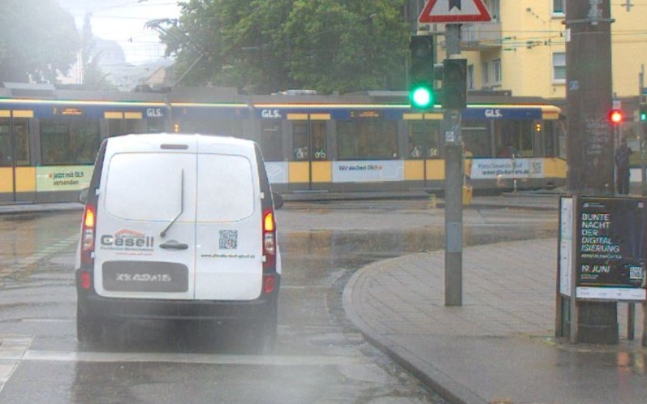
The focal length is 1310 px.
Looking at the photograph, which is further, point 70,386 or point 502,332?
point 502,332

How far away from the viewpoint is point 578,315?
1193 cm

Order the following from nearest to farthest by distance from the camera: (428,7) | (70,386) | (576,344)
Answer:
(70,386) → (576,344) → (428,7)

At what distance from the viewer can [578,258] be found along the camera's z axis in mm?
12020

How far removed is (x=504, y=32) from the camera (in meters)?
12.1

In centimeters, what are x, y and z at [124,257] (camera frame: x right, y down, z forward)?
(-162, 44, 1061)

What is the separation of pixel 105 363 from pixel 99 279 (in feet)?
2.12

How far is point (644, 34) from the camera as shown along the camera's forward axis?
11.9 metres

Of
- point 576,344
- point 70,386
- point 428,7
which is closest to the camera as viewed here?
point 70,386

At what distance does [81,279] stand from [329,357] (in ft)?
6.87

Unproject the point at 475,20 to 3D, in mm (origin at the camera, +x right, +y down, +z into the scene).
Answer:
(1703, -1951, 14994)

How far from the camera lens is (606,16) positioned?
1191 centimetres

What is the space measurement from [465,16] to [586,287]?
163 inches

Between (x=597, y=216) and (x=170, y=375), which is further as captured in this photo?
(x=597, y=216)

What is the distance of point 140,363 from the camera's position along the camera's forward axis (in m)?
10.6

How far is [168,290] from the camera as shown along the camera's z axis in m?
10.6

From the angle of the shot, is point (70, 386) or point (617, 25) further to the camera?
point (617, 25)

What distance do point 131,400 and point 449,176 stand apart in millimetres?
34720

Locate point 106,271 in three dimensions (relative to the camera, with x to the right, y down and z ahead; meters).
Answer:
(-1.77, 0.54, 10.62)

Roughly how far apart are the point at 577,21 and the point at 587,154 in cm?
113

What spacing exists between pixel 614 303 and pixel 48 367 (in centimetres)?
511

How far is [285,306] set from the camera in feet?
35.4

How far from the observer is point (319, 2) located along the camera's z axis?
6186 cm
